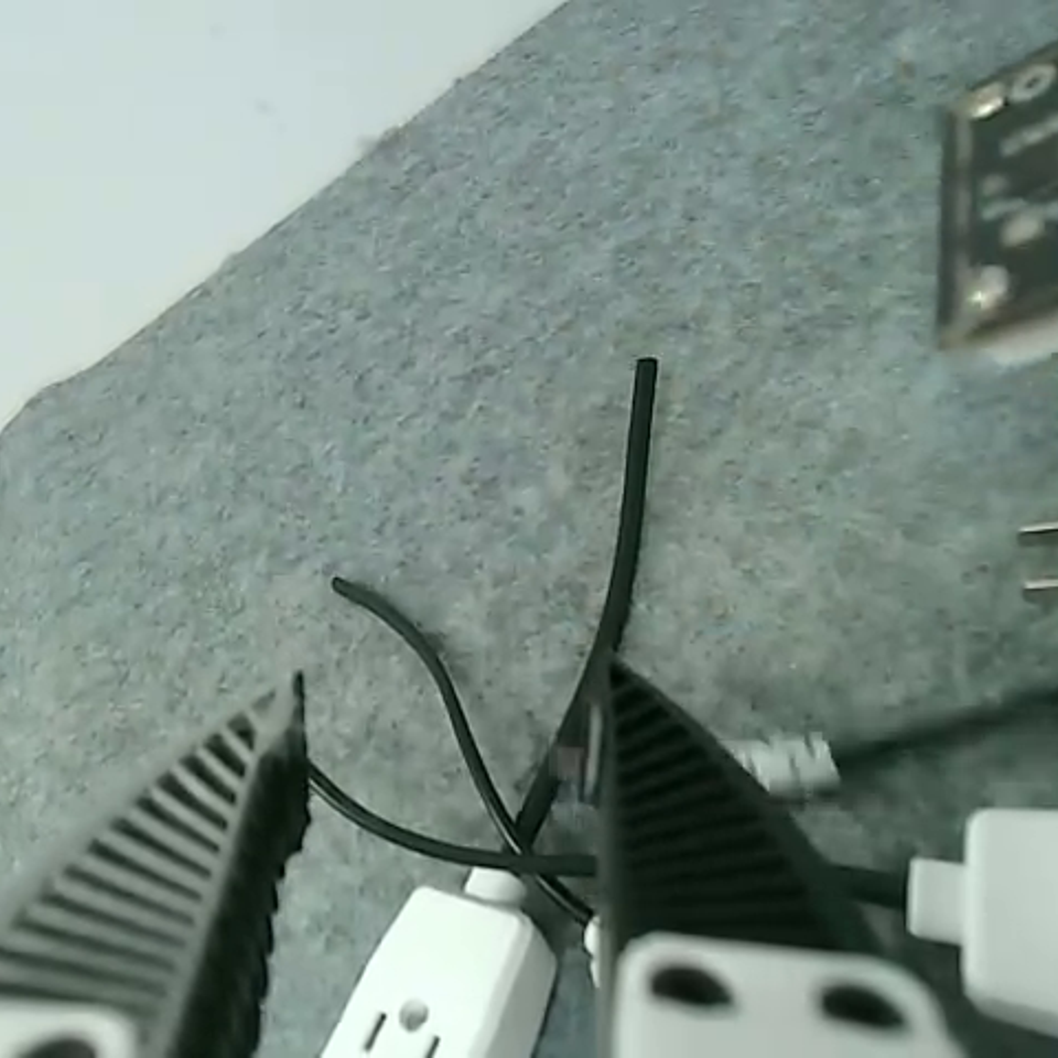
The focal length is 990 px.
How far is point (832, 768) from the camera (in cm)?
18.3
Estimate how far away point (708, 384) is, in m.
0.254
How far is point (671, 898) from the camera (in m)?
0.083
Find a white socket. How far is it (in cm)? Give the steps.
Position in the image: (439, 990)
Edge pixels: (366, 964), (556, 964)
Apparent span = 556 − 366 = 190 px
Actual span ≈ 3.5 cm
Depth = focal length × actual span ÷ apparent span = 990 × 3.5 ÷ 190 = 18.2 cm
